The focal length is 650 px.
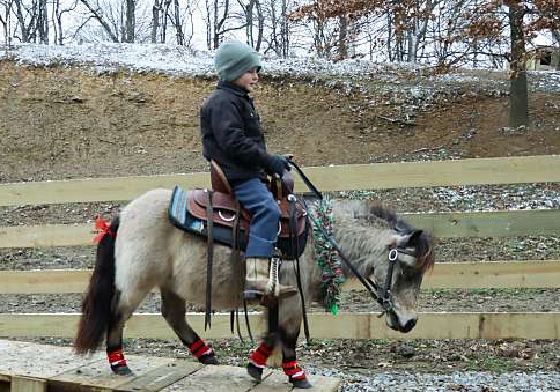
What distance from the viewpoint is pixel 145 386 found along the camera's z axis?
3.77m

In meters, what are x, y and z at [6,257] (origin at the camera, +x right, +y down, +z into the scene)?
(-4.00, 0.90, 9.38)

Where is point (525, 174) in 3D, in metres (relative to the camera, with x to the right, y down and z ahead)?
(1.96, -0.18, 5.23)

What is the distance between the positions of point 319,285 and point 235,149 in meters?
1.01

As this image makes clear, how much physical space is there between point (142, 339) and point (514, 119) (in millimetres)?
10385

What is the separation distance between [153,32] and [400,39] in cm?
2115

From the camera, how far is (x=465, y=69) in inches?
741

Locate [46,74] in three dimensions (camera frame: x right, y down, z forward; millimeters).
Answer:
(-5883, -3066, 16181)

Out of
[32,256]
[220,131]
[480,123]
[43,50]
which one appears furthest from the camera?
[43,50]

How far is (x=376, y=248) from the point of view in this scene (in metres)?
4.02

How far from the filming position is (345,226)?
13.6 ft

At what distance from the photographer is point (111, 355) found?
4.13 meters

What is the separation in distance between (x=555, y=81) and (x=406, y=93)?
4241mm

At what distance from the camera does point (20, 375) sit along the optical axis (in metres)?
3.92

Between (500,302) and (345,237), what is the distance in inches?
146

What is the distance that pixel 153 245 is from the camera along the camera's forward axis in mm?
3960

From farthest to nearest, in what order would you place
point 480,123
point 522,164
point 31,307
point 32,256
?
point 480,123, point 32,256, point 31,307, point 522,164

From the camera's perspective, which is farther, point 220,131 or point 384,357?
point 384,357

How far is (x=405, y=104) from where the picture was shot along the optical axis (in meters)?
15.5

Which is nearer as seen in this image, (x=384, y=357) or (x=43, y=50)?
(x=384, y=357)

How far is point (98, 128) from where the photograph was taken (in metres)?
14.6

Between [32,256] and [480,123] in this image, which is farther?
[480,123]

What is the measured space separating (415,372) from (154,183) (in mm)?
2744
